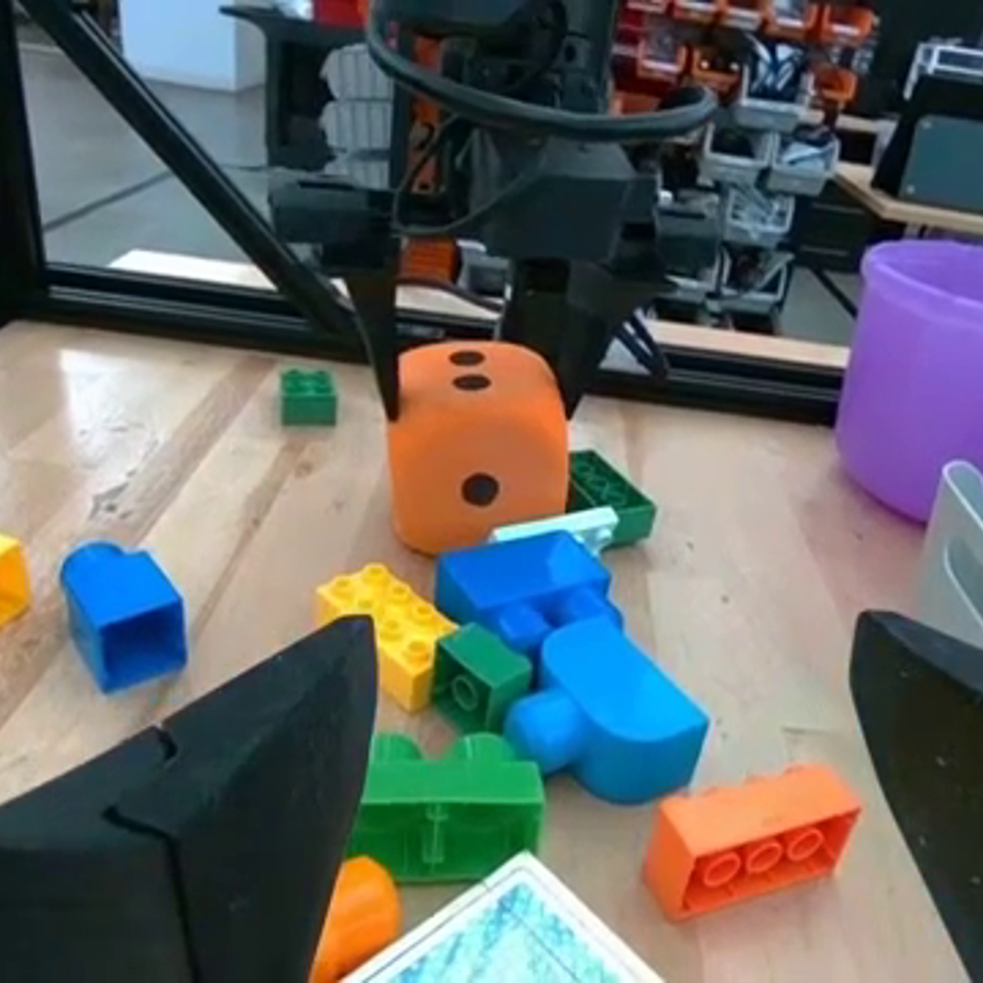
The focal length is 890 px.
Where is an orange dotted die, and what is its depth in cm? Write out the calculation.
Position in the image: (473, 451)
Endpoints: (389, 449), (569, 449)
Size in pixels = 569 − 389 = 180 px
Actual size ≈ 8.1 cm
Distance = focal length × actual size / size in pixels = 890 × 8.1 / 180 = 40.0 cm
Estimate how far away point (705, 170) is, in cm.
201.9
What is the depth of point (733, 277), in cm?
214.0
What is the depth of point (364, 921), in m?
0.229
